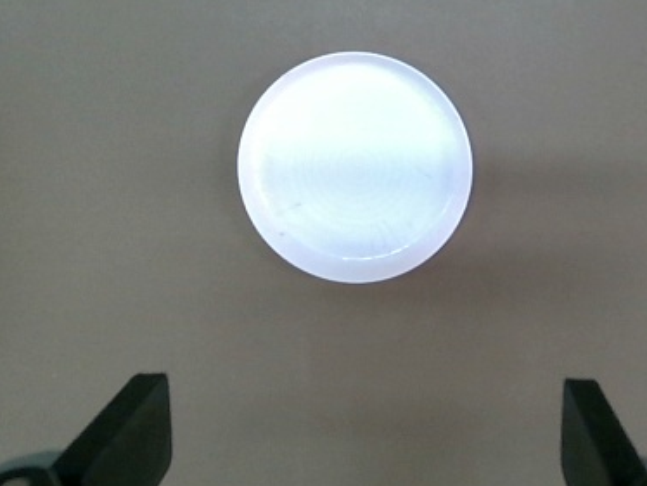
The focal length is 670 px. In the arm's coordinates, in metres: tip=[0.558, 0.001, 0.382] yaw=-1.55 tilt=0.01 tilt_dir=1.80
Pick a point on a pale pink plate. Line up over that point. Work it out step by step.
Pale pink plate: at (355, 165)
Going straight down, the gripper lands at: (402, 170)
Offset right in the picture ≈ -0.038 m
Offset up in the picture ≈ 0.005 m
Picture right, in the arm's axes = (cos(yaw), sin(yaw)) = (cos(-1.55), sin(-1.55)) = (0.021, -1.000)
Picture up, in the arm's axes = (-sin(yaw), cos(yaw)) = (1.000, 0.021)
Move = offset right · picture right + offset up · picture up = -0.038 · (0.021, -1.000) + 0.005 · (1.000, 0.021) = (0.004, 0.038) m
Target = tip + move = (0.558, 0.001) + (0.004, 0.038) = (0.562, 0.039) m
Distance to move = √(0.004² + 0.038²) = 0.038 m
Lined up before moving (within 0.02 m)? 0.038 ≥ 0.02, so no
